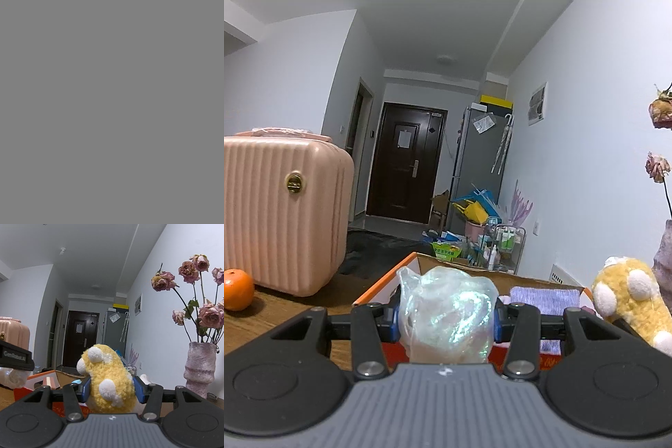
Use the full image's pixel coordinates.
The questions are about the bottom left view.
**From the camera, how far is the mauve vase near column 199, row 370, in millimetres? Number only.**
367

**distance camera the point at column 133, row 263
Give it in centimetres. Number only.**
226

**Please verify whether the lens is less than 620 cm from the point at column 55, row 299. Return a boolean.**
true

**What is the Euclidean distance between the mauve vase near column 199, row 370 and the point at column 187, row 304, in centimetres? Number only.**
66

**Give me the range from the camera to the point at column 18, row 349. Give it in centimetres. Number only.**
10

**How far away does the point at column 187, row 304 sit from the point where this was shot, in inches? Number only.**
34

